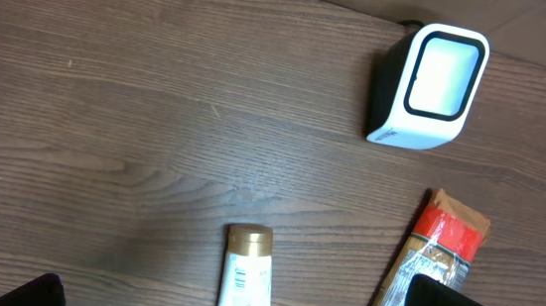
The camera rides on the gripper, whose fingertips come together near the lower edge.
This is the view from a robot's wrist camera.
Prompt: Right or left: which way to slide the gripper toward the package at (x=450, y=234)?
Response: Right.

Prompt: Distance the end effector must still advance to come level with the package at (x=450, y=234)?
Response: 24.4 cm.

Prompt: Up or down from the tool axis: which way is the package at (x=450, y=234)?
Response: Down.

